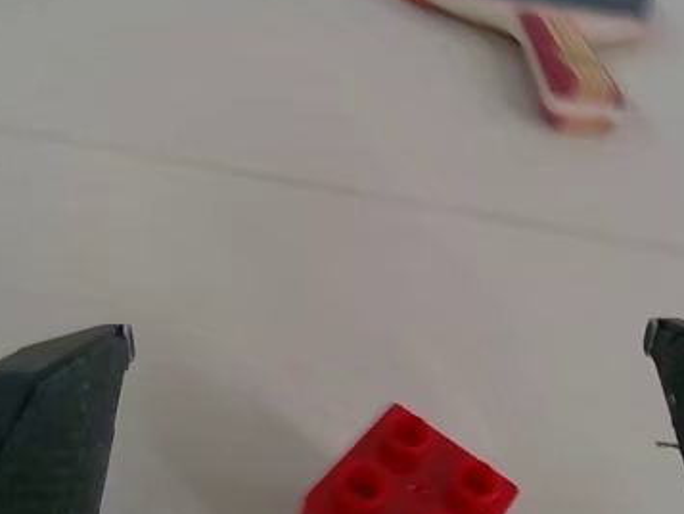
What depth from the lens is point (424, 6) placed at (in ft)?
1.25

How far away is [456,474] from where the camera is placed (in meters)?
0.14

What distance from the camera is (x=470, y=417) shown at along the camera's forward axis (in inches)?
7.24

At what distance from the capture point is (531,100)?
33.0 cm

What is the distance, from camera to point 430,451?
0.14m

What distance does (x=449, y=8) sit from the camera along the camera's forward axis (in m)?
0.37

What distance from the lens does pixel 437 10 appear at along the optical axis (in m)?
0.38

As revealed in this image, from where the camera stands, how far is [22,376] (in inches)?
2.95

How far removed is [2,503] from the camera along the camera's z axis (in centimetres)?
6.4
